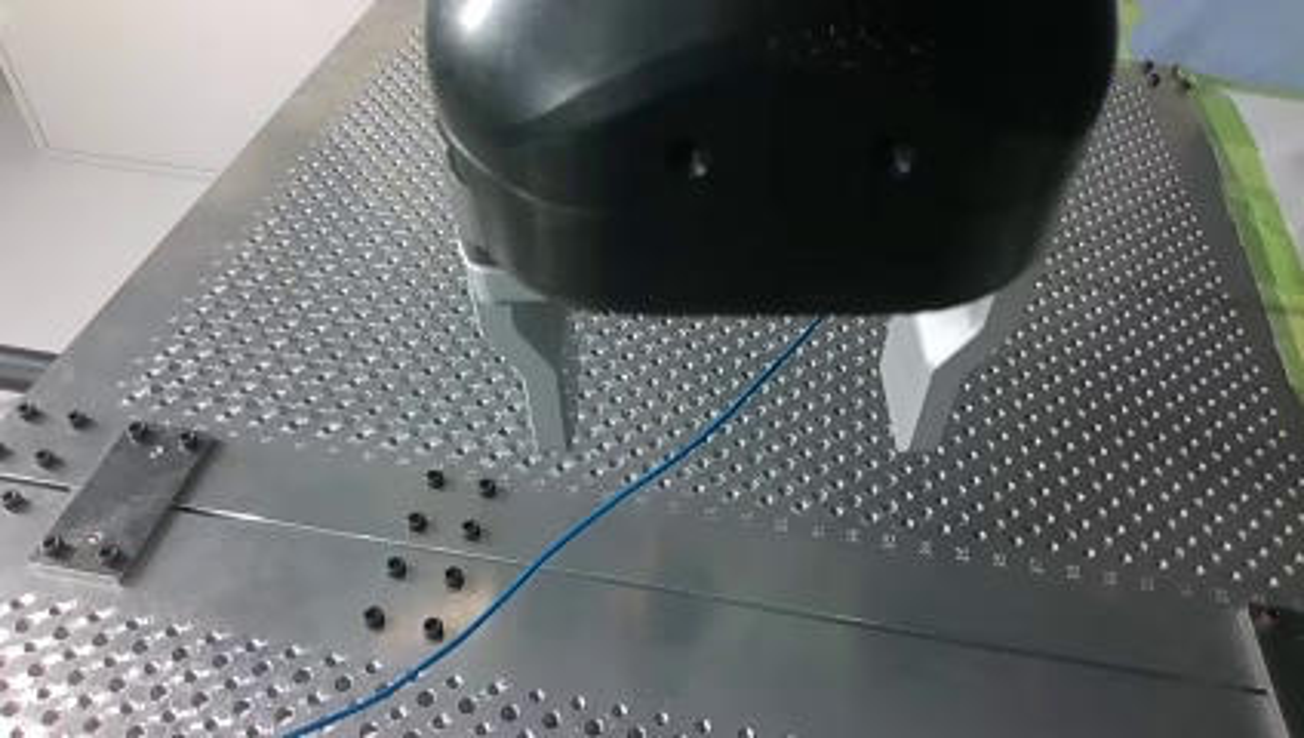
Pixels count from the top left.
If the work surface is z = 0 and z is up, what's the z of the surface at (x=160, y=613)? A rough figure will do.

Its height is 0 inches.

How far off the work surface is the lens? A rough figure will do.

The camera is at 16 inches.

